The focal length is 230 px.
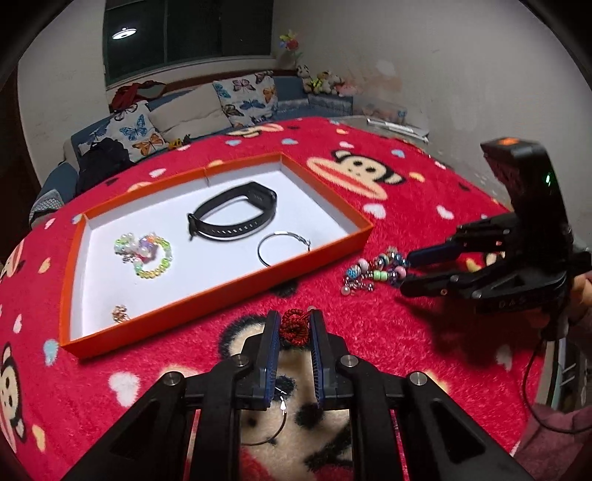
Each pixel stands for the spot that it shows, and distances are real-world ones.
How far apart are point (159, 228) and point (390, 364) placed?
260 millimetres

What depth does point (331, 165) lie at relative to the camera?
349 millimetres

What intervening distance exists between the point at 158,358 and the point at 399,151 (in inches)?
21.13

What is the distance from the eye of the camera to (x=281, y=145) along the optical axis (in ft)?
1.29

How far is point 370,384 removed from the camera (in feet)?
0.21

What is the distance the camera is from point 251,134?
43.8 cm

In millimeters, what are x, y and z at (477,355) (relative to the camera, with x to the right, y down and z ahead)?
(162, 88, 142)

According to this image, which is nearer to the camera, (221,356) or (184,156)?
(221,356)

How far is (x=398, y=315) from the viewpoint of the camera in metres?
0.17

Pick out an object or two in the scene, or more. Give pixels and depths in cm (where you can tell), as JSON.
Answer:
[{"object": "orange tray", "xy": [218, 292], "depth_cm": 14.9}, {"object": "red knotted charm", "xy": [293, 329], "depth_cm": 12.2}, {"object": "thin hoop", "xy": [282, 246]}, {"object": "bead bracelet", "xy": [144, 255]}, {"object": "wire ring", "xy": [275, 425]}, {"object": "charm bracelet", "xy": [374, 272]}]

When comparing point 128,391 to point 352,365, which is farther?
point 128,391

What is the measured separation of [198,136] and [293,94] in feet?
3.84

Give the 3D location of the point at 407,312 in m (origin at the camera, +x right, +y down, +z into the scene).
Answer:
(0.094, 0.047, 0.174)

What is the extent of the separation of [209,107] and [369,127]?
141.7 centimetres

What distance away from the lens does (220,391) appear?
6.2cm

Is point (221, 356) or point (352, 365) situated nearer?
point (352, 365)

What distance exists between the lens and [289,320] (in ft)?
0.40

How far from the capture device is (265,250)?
213 millimetres
